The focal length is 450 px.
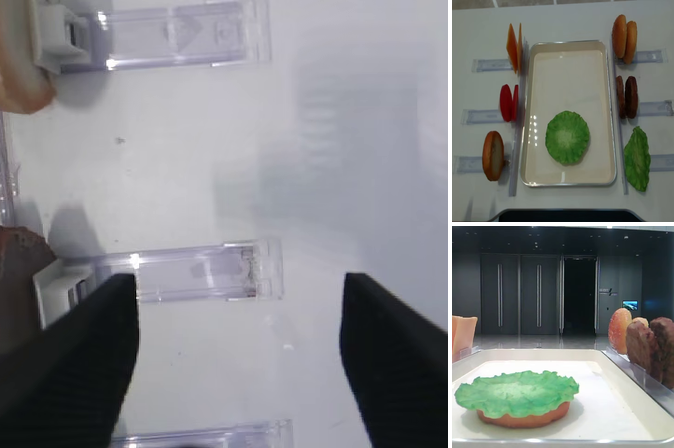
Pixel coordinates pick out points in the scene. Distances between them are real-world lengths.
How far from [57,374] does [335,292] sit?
24.3 centimetres

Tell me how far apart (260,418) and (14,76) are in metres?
0.26

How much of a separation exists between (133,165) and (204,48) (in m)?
0.08

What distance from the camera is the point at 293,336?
0.993 feet

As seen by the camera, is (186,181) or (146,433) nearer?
(186,181)

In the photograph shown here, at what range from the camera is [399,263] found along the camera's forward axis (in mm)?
290

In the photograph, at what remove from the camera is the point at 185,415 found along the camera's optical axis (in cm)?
31.6

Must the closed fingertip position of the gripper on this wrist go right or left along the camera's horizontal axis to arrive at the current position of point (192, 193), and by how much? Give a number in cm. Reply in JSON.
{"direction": "left", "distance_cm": 2.4}

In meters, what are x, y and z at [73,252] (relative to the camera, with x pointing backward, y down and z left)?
(-0.300, 0.018, 0.097)

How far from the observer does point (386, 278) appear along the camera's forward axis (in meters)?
0.29

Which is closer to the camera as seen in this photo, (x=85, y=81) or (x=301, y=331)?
(x=85, y=81)

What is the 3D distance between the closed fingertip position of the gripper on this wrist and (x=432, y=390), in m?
0.06

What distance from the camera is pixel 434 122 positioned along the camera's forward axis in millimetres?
273

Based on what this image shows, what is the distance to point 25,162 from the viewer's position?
0.29m

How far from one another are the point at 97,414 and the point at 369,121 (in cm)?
23.6

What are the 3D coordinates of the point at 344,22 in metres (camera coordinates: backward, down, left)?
(-0.266, -0.120, -0.071)

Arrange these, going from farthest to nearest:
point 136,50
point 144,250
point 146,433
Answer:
point 146,433 → point 144,250 → point 136,50

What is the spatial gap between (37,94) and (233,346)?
0.634 ft

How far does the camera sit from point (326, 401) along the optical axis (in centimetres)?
31.0

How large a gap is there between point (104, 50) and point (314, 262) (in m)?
0.18

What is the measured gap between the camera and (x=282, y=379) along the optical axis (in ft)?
1.01

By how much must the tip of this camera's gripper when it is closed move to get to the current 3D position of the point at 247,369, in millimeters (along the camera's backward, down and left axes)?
(-186, 76, -12)

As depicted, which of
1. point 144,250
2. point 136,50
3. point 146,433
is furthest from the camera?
point 146,433

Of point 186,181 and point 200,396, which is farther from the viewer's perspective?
point 200,396

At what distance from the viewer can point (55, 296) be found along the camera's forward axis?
0.858 ft

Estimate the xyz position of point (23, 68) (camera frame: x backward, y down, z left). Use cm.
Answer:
(-22.8, -7.7, 9.8)

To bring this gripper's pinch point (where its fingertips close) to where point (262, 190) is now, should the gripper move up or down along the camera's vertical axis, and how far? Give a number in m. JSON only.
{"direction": "up", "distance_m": 0.042}
